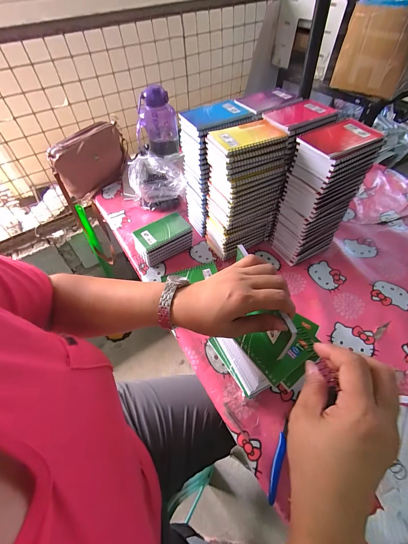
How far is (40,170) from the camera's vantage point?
860 millimetres

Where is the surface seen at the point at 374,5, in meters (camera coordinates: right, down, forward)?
(0.487, -0.763, 0.718)

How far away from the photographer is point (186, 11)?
0.824 m

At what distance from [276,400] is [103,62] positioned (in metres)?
1.021

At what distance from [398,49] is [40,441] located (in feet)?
3.835

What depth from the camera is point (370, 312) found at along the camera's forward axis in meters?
0.546

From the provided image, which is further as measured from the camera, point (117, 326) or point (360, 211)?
point (360, 211)

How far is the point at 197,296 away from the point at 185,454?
0.333 m

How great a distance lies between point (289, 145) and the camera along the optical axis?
0.495m

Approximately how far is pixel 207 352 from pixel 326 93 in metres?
0.993

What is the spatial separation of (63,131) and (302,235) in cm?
82.6

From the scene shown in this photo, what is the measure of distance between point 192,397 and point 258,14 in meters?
1.309

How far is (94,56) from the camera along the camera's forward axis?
741 millimetres

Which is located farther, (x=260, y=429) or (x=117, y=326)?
(x=260, y=429)

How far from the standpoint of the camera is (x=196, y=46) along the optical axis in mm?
893

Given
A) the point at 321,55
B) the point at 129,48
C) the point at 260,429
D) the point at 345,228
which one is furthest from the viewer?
the point at 321,55

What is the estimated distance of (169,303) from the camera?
287 mm

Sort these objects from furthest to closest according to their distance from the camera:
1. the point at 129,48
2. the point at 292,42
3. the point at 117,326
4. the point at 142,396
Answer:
the point at 292,42
the point at 129,48
the point at 142,396
the point at 117,326

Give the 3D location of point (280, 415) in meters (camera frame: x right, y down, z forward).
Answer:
(0.133, 0.250, 0.436)

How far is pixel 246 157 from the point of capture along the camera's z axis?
461mm

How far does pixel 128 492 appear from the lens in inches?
8.20

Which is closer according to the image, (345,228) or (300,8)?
(345,228)

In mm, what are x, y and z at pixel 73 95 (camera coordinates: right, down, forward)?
(-406, -549, 780)
